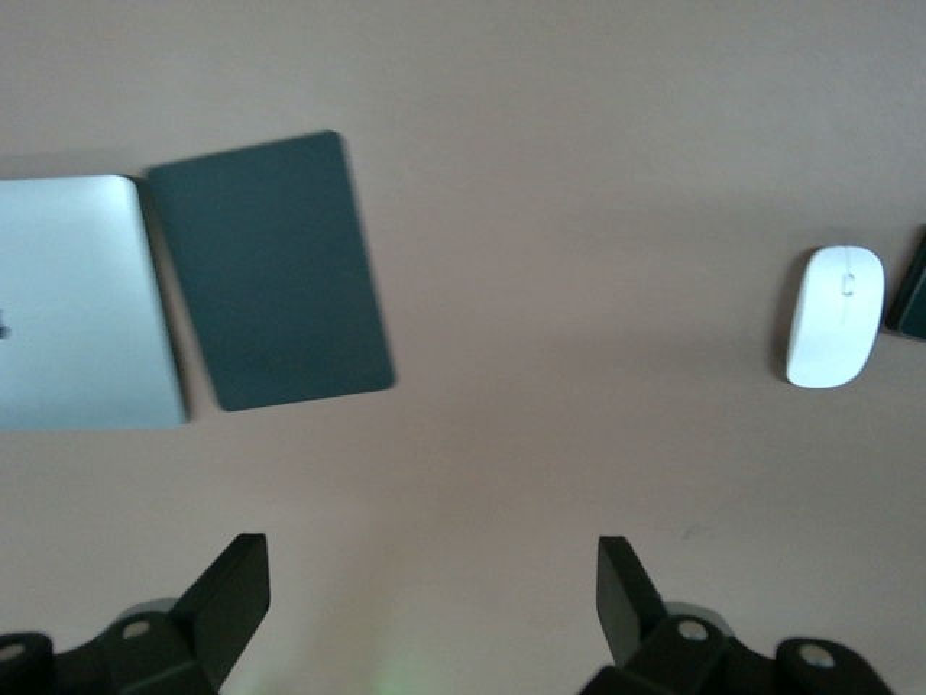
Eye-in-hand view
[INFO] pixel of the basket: Not found.
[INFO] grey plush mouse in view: No.
